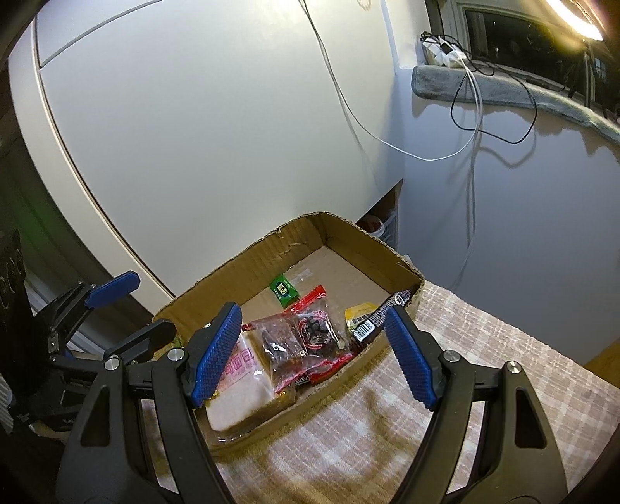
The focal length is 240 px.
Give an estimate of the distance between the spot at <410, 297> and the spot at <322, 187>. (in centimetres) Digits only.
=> 28.6
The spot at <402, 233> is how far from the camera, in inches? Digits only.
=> 30.9
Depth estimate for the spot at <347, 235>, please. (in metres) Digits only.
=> 0.276
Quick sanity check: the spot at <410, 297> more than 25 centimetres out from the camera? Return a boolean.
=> false
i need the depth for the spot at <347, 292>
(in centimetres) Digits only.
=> 26.6
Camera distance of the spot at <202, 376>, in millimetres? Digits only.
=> 65
